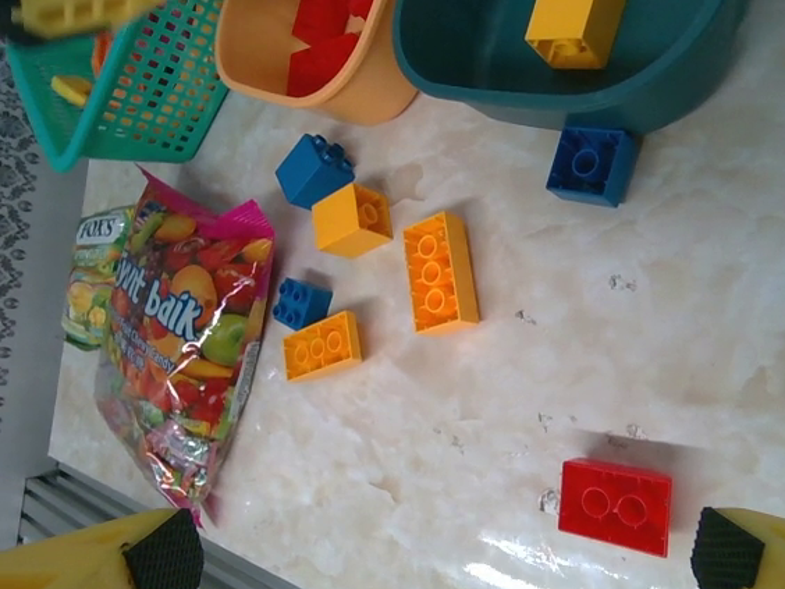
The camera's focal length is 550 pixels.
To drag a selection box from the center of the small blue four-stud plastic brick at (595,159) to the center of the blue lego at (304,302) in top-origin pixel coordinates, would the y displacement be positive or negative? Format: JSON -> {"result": "positive"}
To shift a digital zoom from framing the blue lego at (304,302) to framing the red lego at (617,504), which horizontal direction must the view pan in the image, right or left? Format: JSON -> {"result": "right"}
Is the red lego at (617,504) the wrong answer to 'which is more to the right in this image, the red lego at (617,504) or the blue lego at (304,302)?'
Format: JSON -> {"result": "no"}
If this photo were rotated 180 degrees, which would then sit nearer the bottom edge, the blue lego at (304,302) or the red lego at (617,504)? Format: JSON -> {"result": "the blue lego"}
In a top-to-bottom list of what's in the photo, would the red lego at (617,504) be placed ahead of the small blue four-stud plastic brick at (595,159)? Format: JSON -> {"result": "no"}
